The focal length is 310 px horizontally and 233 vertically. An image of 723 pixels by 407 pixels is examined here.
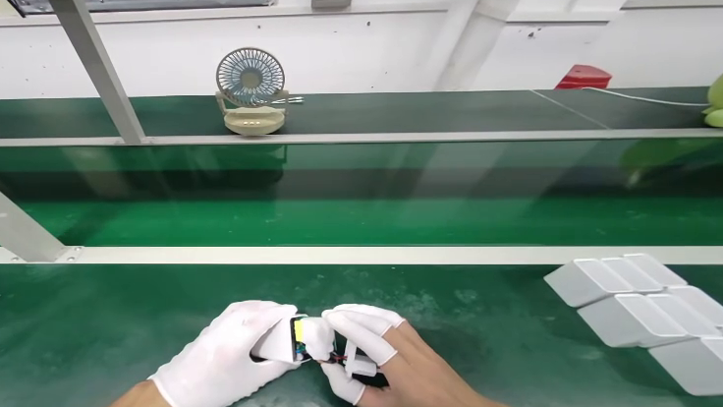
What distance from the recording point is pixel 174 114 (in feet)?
3.060

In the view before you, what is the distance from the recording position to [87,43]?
467mm

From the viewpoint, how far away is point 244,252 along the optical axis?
14.81 inches

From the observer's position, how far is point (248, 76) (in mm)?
668

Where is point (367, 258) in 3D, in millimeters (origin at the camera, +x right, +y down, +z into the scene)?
(6, 94, 412)

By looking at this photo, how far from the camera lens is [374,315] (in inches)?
10.74

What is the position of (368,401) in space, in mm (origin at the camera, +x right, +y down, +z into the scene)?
(7, 213, 243)

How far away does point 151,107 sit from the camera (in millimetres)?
893

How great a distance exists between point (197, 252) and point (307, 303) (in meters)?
0.172

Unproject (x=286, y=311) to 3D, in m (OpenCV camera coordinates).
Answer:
(-0.072, 0.142, 0.288)

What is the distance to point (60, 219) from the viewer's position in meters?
0.408

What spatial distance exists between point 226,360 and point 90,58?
700 mm

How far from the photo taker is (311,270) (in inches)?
16.59

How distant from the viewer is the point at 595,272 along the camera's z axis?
0.457 metres
